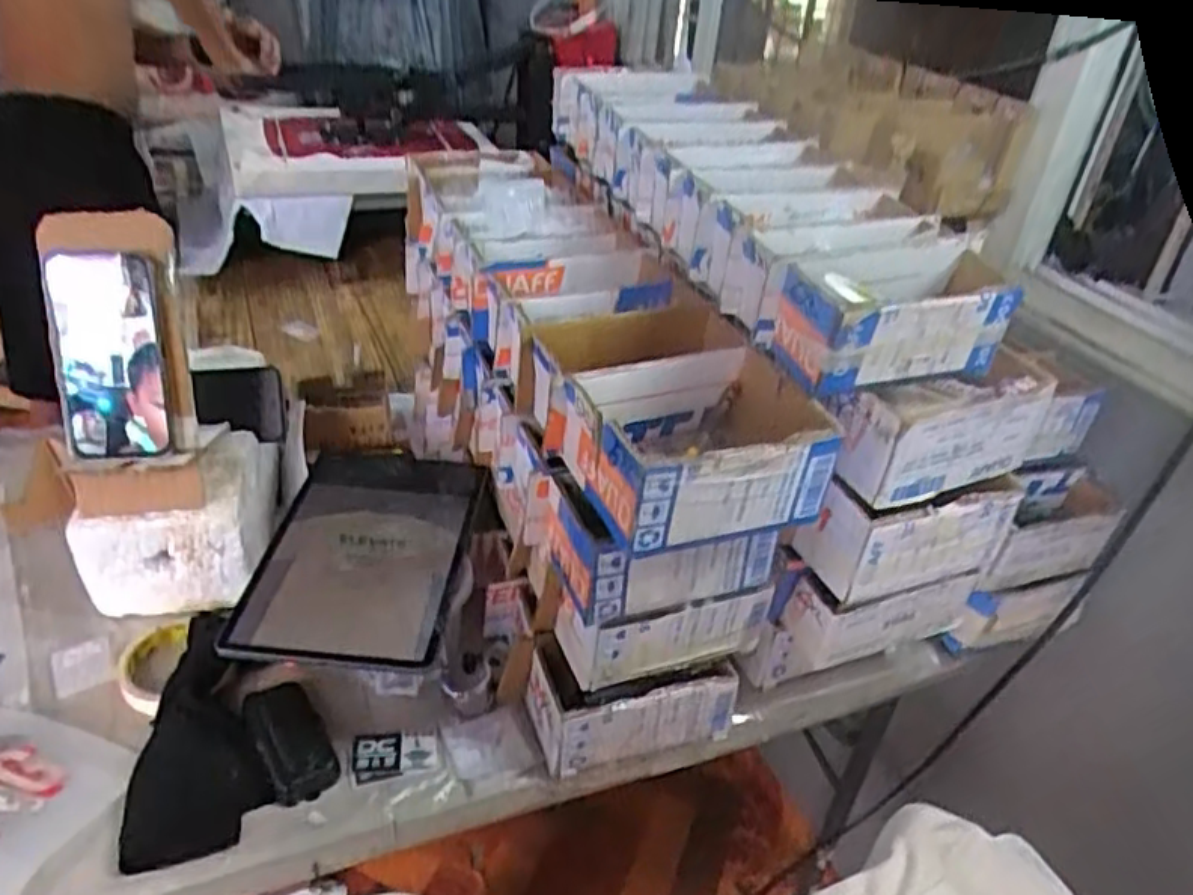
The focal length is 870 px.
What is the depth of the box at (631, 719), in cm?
71.8
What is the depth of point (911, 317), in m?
0.572
